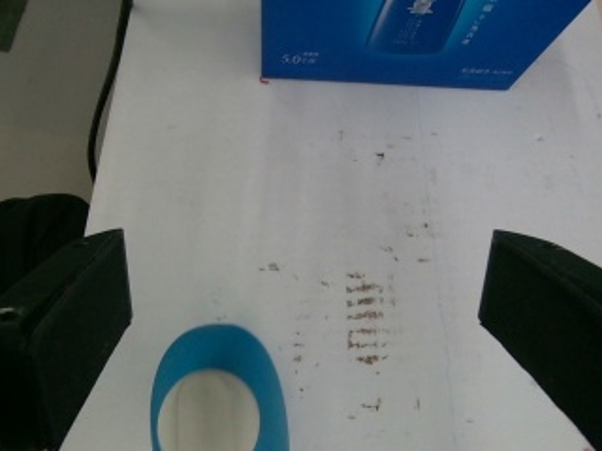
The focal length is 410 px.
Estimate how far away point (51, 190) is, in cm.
107.4
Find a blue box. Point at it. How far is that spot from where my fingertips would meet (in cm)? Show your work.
Where the fingertips would meet: at (298, 248), depth ≈ 11.2 cm
Blue box: at (424, 44), depth ≈ 35.1 cm
Forward = object depth − fingertip depth = 35.1 − 11.2 = 23.9 cm
Right of the fingertips ≈ 12.7 cm
Down from the fingertips ≈ -16.3 cm
Total distance = √(forward² + right² + down²) = √(23.9² + 12.7² + (-16.3)²) = 31.6 cm
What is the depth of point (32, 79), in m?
1.190
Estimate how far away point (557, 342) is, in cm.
7.4
